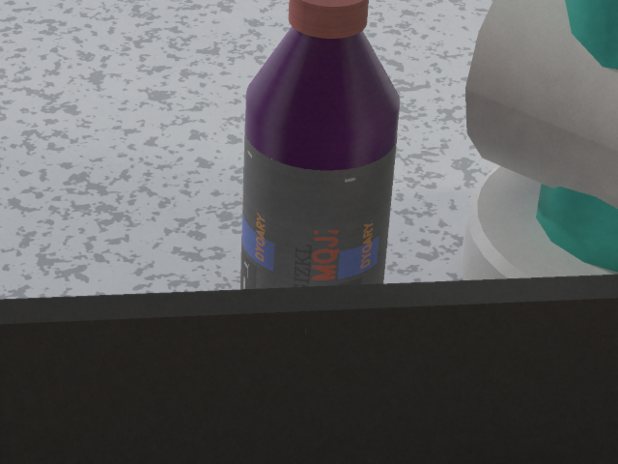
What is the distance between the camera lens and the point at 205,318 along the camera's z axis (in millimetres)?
383

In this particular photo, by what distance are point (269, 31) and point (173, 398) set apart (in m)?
0.52

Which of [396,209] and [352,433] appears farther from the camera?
[396,209]

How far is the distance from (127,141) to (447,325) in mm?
410

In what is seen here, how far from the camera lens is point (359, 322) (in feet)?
1.28

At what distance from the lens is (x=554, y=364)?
1.336 ft

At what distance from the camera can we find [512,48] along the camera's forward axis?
2.020ft

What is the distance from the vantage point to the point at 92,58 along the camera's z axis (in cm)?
84.9

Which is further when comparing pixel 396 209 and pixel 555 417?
pixel 396 209

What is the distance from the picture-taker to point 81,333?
381 millimetres

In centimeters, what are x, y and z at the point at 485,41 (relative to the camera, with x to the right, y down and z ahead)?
(7.0, -7.6, 62.2)

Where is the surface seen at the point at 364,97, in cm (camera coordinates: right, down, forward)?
(2.1, -5.1, 58.8)

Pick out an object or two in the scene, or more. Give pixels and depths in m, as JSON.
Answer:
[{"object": "bottle", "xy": [319, 155], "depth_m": 0.589}]

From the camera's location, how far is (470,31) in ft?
2.95

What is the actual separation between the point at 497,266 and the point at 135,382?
0.28 metres

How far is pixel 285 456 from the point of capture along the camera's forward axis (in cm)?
41.3

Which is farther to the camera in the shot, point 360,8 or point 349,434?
point 360,8

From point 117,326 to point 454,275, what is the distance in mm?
335
